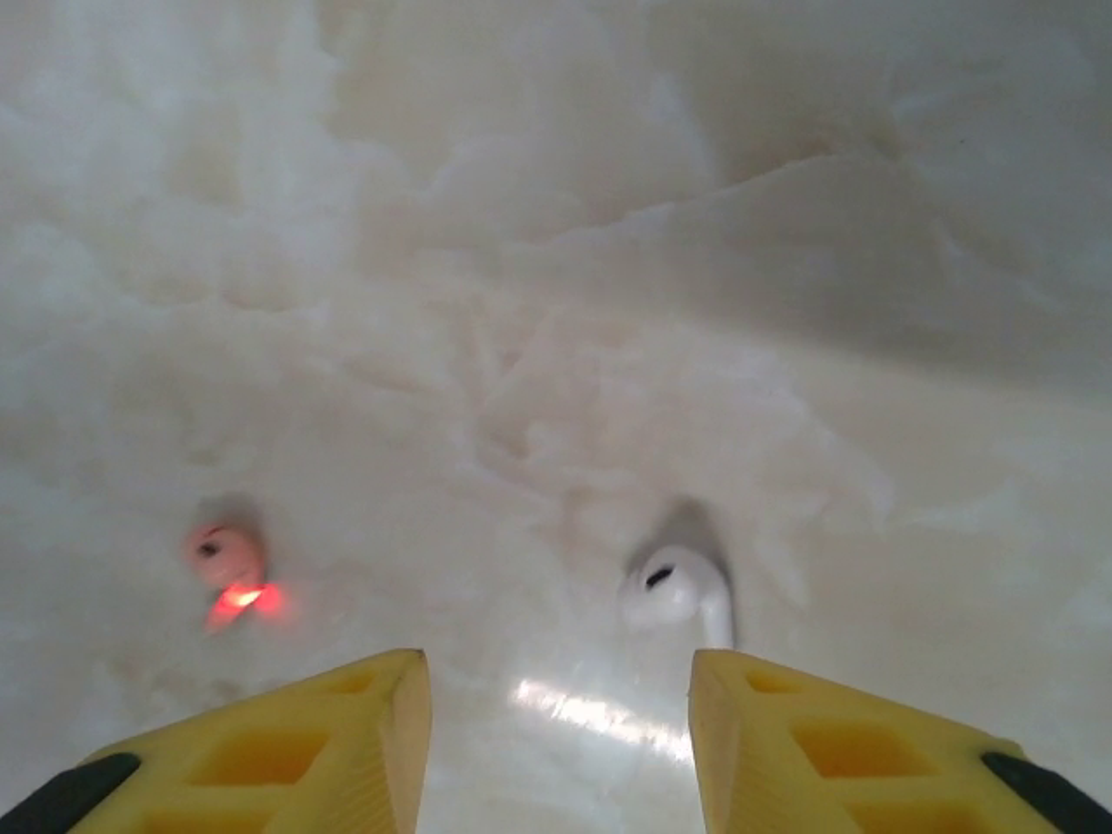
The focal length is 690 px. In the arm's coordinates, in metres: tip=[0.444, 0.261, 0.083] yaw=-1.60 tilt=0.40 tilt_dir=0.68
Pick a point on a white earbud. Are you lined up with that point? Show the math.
White earbud: pixel (678, 586)
Spot straight below the gripper: (635, 537)
Error right in the picture ≈ 0.009 m
Error up in the picture ≈ -0.011 m
Picture right, in the arm's axes = (cos(yaw), sin(yaw)) = (cos(-1.60), sin(-1.60)) = (-0.029, -1.000)
Picture up, in the arm's axes = (-sin(yaw), cos(yaw)) = (1.000, -0.029)
Move = error right · picture right + error up · picture up = 0.009 · (-0.029, -1.000) + (-0.011) · (1.000, -0.029) = (-0.011, -0.009) m
New position = tip + move = (0.444, 0.261) + (-0.011, -0.009) = (0.433, 0.252) m
Length of the move = √((-0.011)² + (-0.009)²) = 0.014 m
Lined up (within 0.02 m)? 0.014 < 0.02, so yes
